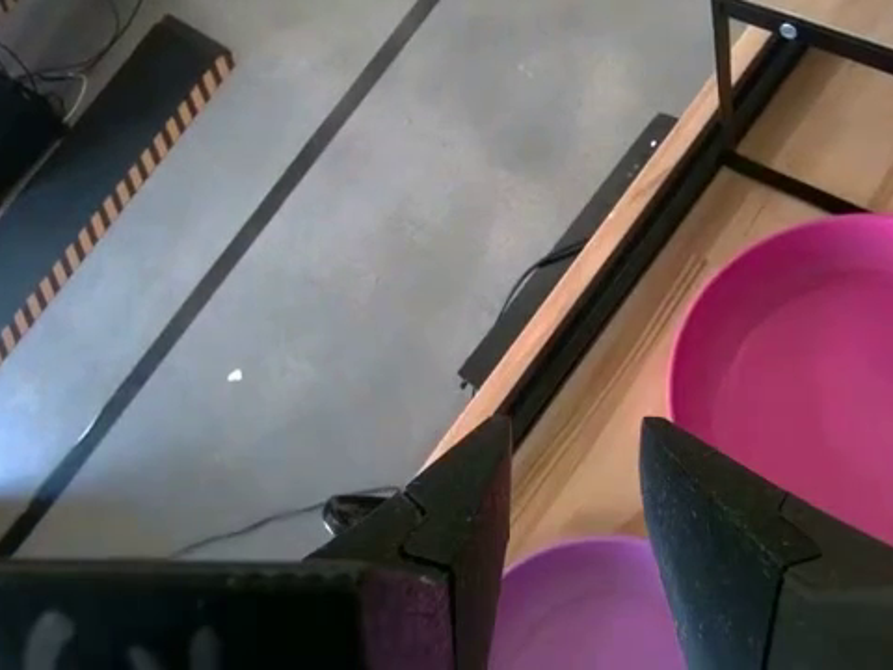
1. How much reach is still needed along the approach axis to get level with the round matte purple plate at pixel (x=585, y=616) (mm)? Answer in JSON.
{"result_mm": 167}
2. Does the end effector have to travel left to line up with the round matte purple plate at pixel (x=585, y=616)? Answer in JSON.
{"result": false}
